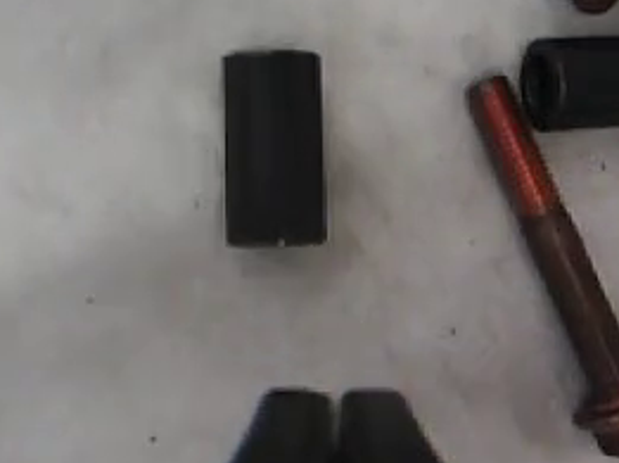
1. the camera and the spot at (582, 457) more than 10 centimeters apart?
Yes
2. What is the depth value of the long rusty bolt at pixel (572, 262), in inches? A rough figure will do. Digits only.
9
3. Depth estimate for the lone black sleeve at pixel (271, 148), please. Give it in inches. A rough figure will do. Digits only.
8
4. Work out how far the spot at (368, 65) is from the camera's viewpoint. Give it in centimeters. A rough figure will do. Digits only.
22
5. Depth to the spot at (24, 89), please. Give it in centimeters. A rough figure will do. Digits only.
21
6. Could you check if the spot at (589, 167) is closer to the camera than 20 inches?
Yes
